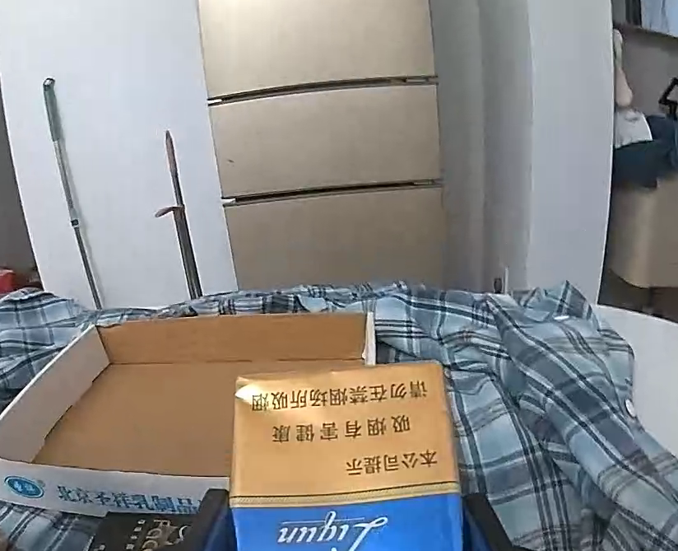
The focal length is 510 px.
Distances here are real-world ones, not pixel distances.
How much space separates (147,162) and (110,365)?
54.95 inches

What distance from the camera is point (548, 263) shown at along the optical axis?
1320 mm

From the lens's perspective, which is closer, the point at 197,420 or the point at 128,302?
the point at 197,420

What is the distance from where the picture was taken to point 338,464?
101 millimetres

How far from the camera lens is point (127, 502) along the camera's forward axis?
0.753ft

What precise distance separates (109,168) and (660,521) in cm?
182.6

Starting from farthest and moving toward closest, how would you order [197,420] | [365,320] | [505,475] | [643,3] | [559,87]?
[643,3]
[559,87]
[365,320]
[197,420]
[505,475]

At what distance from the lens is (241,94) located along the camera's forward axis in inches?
43.47

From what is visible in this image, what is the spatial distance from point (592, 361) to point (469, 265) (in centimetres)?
152.9

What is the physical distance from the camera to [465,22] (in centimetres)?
150.4

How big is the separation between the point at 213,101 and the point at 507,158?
84.1 cm

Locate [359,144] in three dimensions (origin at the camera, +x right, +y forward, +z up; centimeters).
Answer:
(4.5, 114.3, 30.4)

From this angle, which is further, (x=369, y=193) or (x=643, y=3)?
(x=643, y=3)

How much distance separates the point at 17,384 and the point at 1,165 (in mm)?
3370

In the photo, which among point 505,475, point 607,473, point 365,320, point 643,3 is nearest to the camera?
point 607,473

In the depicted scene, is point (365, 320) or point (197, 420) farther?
point (365, 320)

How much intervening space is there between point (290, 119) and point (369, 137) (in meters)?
0.185

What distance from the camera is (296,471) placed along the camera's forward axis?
0.330 feet

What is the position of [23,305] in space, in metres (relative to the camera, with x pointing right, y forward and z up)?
(-0.363, 0.504, -0.019)

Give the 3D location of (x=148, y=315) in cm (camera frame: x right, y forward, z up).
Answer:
(-20.0, 50.5, -3.6)

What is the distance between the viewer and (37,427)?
0.991ft

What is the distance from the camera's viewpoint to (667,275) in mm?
1307

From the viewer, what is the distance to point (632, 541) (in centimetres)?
16.7
